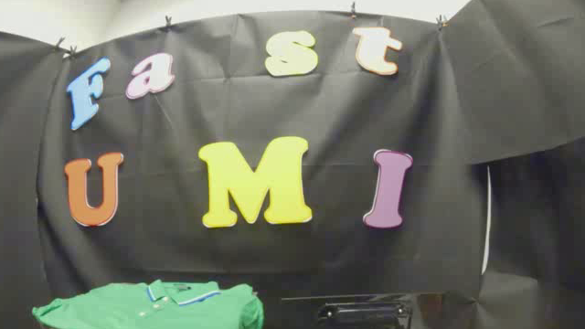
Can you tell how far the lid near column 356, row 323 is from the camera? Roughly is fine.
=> 493 mm
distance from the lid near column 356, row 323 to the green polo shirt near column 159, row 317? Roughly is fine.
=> 380 mm
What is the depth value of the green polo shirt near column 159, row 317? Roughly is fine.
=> 381 mm
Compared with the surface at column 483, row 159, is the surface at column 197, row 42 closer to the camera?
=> No
